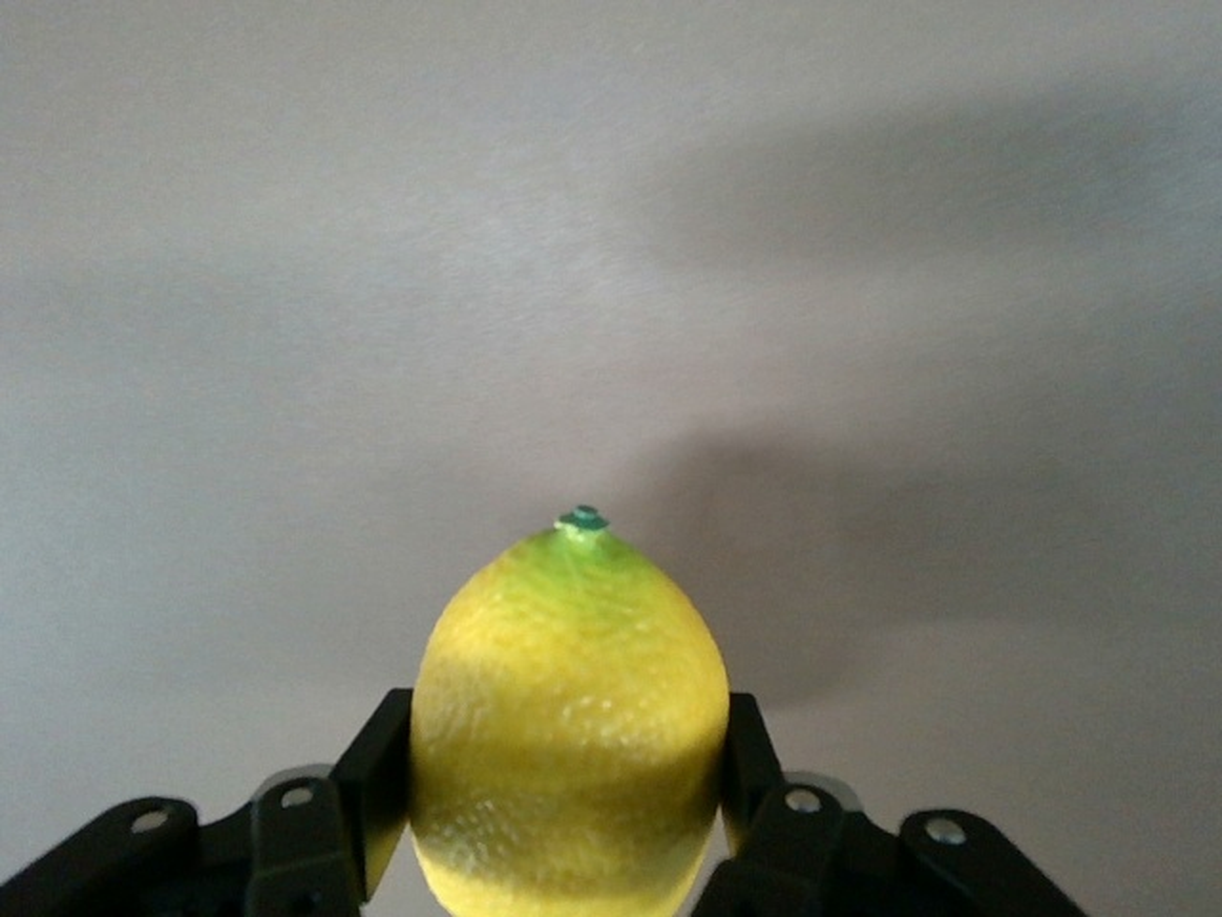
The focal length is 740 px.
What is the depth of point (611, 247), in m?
0.197
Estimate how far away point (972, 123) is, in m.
0.173
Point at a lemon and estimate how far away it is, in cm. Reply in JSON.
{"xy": [569, 702], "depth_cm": 12.0}
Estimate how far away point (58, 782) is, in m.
0.298
